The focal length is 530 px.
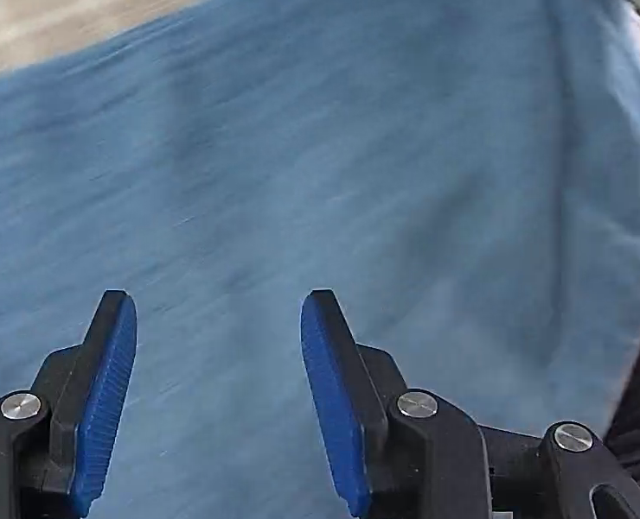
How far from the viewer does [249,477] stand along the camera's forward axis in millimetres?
146

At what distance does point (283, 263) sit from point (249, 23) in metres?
0.121

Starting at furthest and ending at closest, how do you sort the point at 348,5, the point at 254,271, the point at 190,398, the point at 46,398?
the point at 348,5
the point at 254,271
the point at 190,398
the point at 46,398

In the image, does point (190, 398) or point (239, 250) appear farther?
point (239, 250)

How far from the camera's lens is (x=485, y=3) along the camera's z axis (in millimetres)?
259

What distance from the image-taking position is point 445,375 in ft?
0.587

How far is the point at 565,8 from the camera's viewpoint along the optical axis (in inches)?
10.62

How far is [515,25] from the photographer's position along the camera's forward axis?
0.259 m

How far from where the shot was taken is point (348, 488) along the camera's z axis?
81 mm

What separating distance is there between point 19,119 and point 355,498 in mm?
164

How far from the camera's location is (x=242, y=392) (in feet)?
0.499

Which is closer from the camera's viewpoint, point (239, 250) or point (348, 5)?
point (239, 250)

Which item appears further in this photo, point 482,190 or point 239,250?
point 482,190

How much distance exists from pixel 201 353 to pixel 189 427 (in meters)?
0.022

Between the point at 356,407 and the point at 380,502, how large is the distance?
18 millimetres

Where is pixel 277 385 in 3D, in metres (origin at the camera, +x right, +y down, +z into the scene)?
(-0.012, 0.038, 0.157)

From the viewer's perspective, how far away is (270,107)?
8.06 inches

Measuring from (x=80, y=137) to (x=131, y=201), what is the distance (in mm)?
32

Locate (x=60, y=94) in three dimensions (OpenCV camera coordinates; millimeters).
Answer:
(-96, -60, 175)

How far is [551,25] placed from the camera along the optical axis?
10.43 inches

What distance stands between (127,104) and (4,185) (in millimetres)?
59

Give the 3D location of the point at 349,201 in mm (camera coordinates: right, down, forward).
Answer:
(11, -21, 195)

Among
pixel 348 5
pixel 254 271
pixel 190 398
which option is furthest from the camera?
pixel 348 5
